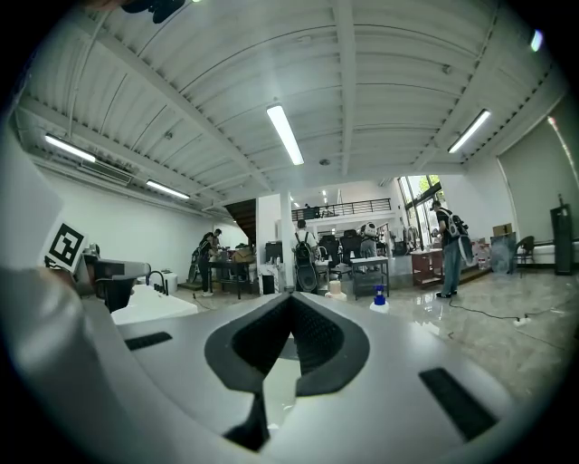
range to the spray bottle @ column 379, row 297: 0.32 m
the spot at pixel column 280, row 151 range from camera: 2.62 m
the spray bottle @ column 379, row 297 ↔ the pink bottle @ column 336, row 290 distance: 0.13 m
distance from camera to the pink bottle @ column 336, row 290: 0.36 m
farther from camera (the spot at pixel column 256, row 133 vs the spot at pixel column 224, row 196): the spot at pixel column 224, row 196
